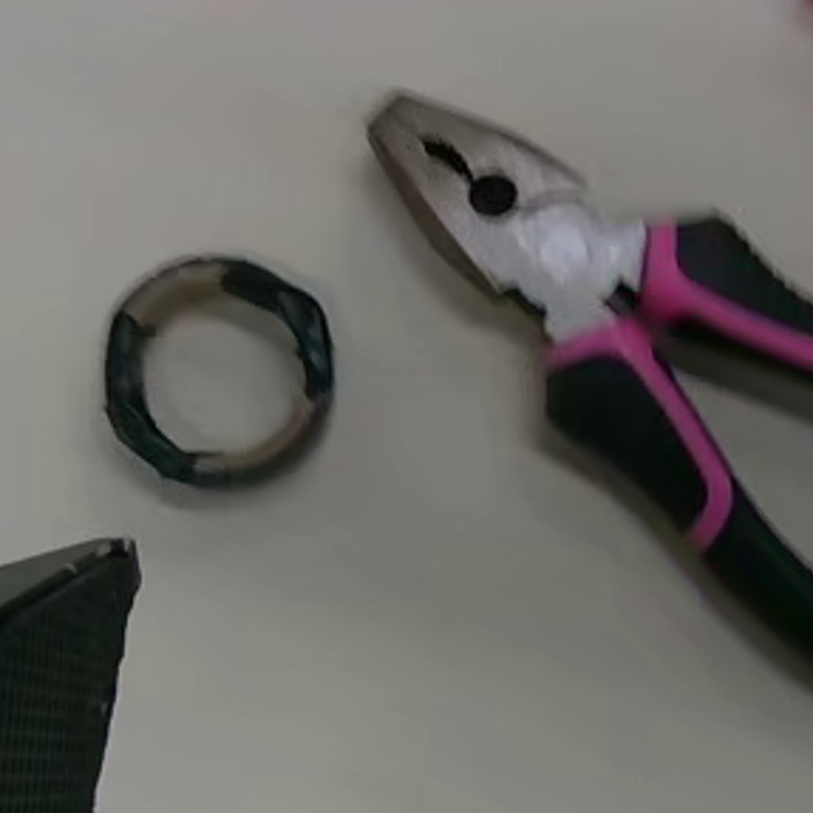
How wide is the black tape roll, for grasping purposes?
Answer: Maybe 0.043 m.
